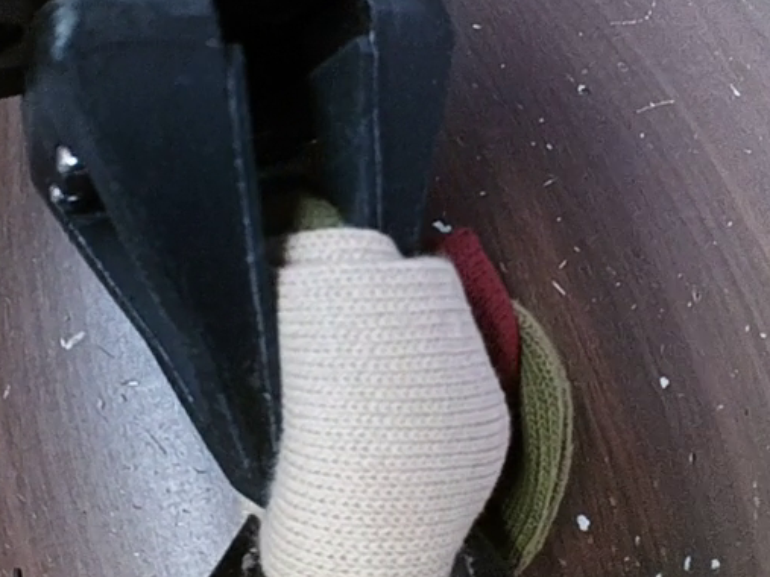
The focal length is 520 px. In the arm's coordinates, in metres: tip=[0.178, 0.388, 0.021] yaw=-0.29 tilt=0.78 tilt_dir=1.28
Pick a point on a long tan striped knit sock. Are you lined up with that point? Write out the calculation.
Long tan striped knit sock: pixel (397, 421)
Where the gripper would land if lowered straight down: (359, 531)
Offset right in the picture ≈ 0.005 m
Offset up in the picture ≈ 0.020 m
Picture right, in the arm's axes = (cos(yaw), sin(yaw)) = (cos(-0.29), sin(-0.29)) = (0.958, -0.286)
Picture up, in the arm's axes = (-sin(yaw), cos(yaw)) = (0.286, 0.958)
Move = offset right × picture right + offset up × picture up = 0.005 × (0.958, -0.286) + 0.020 × (0.286, 0.958) = (0.011, 0.018) m
New position = tip + move = (0.178, 0.388) + (0.011, 0.018) = (0.189, 0.406) m
Distance to move = √(0.011² + 0.018²) = 0.021 m
Lined up (within 0.02 m)? 0.021 ≥ 0.02, so no
